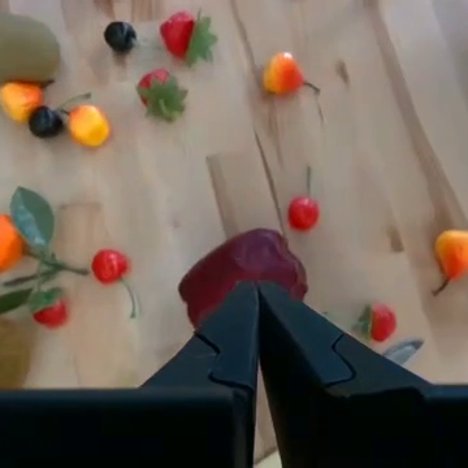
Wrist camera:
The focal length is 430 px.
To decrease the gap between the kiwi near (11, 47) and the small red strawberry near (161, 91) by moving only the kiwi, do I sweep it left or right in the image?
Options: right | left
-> right
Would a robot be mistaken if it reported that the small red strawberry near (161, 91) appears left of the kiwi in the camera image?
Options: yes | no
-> yes
